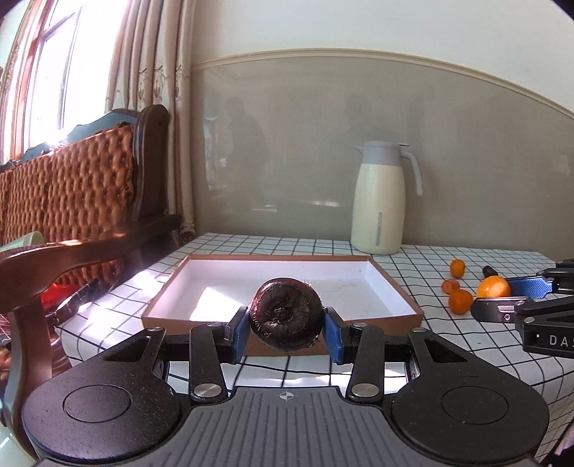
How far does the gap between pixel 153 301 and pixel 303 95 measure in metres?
0.665

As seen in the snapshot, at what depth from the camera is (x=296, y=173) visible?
2.455 ft

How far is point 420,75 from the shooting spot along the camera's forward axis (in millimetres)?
598

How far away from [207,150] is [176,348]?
78.7 cm

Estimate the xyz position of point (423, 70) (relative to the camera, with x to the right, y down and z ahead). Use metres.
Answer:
(0.403, -0.524, 0.591)

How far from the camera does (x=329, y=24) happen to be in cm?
60.7

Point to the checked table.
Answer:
[484,355]

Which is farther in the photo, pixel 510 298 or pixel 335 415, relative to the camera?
pixel 510 298

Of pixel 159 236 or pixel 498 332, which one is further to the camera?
pixel 159 236

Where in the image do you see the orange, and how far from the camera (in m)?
[493, 287], 0.163 m

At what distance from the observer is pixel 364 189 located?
2.005 ft

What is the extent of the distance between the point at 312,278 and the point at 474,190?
60.0cm

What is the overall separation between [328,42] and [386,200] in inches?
20.49

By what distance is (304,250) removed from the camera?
654mm

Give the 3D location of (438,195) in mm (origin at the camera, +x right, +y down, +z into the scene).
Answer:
(444, -154, 689)

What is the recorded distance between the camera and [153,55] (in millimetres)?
628

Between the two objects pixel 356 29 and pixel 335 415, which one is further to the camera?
pixel 356 29

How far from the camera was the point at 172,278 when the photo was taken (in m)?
0.378

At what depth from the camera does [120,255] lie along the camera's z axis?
50.1 centimetres

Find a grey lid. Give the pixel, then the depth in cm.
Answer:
(381, 156), 57.3 cm
